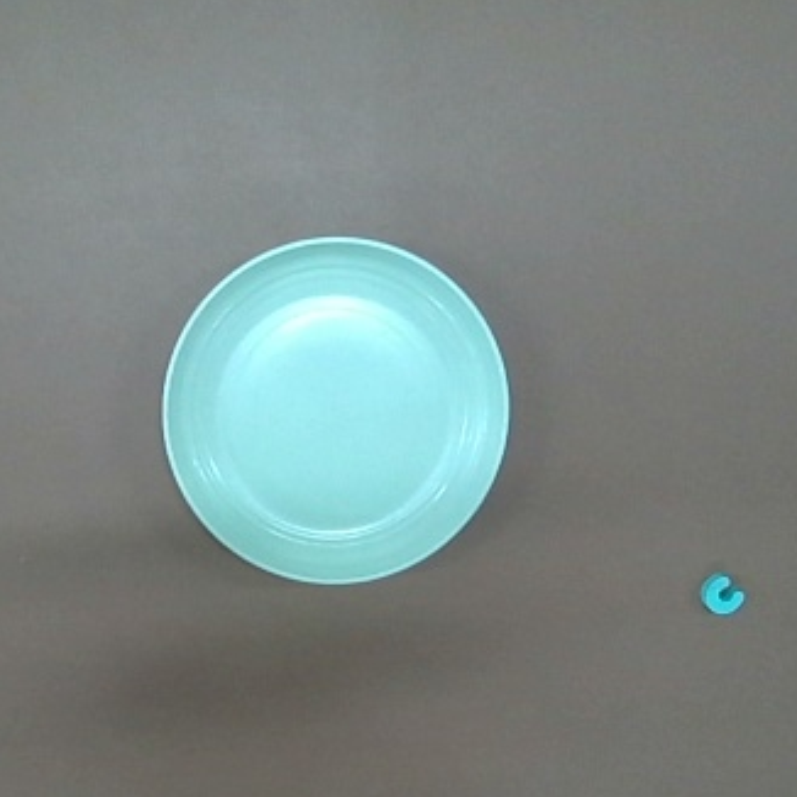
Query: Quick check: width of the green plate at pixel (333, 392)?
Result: About 19.6 cm, judging by the image.
